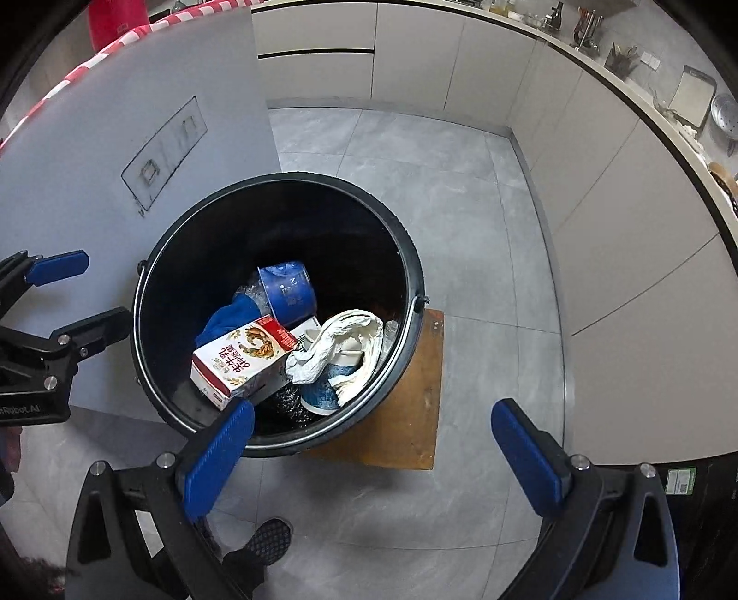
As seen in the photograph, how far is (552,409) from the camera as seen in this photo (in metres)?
0.815

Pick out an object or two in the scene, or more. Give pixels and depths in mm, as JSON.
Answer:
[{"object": "wooden board", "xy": [410, 416], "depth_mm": 393}]

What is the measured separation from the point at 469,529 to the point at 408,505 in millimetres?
228

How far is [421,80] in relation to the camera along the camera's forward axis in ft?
3.787

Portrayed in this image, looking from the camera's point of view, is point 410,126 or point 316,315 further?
point 410,126

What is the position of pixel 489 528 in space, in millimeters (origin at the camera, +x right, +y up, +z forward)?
(376, -676, 663)

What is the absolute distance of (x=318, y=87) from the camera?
1.262m

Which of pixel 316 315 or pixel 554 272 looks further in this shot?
pixel 554 272

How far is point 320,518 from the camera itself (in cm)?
67.2

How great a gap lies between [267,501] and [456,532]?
0.588 m

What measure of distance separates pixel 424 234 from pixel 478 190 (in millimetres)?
420

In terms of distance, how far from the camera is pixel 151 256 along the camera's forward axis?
7.68 inches

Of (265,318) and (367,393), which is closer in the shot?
(367,393)

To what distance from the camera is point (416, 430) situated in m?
0.385

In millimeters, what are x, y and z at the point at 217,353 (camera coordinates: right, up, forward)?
(-132, -31, 215)

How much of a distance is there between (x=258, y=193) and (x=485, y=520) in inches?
39.19

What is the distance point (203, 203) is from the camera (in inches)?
8.63

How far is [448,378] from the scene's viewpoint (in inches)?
33.25
